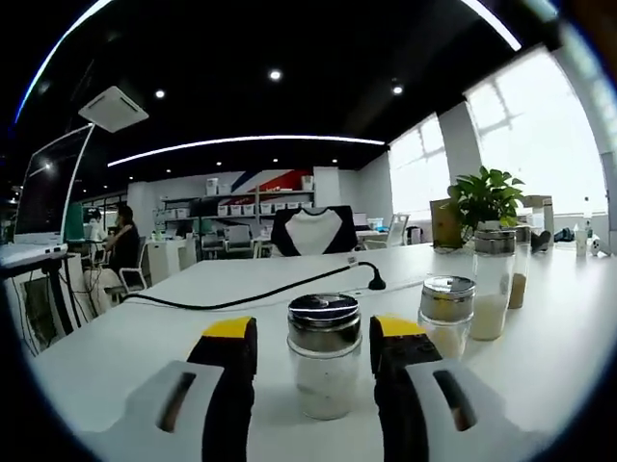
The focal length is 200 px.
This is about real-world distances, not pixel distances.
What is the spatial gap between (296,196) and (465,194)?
4503mm

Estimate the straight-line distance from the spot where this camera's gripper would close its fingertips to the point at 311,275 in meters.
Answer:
0.431

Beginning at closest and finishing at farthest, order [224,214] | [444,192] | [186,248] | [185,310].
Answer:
[185,310], [444,192], [186,248], [224,214]

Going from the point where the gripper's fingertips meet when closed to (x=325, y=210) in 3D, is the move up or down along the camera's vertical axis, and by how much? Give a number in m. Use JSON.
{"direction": "up", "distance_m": 0.162}

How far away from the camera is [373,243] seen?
2469 mm

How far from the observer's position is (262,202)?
4862 mm

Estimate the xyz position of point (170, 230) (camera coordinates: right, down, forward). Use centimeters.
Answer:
(-371.3, 1.6, 423.4)

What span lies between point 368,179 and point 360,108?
2.200 m

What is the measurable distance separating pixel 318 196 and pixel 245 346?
5.119 metres

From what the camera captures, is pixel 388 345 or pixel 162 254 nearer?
pixel 388 345

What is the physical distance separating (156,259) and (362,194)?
4.987 metres

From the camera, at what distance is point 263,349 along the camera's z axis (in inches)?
7.64

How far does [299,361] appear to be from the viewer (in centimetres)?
10.1

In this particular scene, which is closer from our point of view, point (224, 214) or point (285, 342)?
point (285, 342)

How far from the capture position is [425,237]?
10.214 ft

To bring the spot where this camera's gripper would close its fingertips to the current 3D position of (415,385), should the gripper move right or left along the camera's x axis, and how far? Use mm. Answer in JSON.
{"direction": "right", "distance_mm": 33}

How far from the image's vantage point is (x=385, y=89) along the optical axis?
2.471 m

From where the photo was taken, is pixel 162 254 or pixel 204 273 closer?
pixel 204 273

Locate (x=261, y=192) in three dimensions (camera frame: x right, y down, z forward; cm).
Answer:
(-132.6, -94.1, 485.7)

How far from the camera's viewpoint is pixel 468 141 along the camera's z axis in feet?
6.364

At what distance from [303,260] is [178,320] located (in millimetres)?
619

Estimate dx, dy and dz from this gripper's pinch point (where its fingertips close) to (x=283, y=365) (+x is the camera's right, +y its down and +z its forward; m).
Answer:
(-0.028, 0.084, 0.043)

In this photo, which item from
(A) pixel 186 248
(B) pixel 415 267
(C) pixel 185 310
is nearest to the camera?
(C) pixel 185 310

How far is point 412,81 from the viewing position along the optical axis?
2.130 meters

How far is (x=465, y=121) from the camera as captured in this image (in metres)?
1.899

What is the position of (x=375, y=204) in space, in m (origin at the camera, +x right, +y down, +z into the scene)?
(1.456, -0.614, 4.729)

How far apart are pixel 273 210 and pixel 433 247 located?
14.023 ft
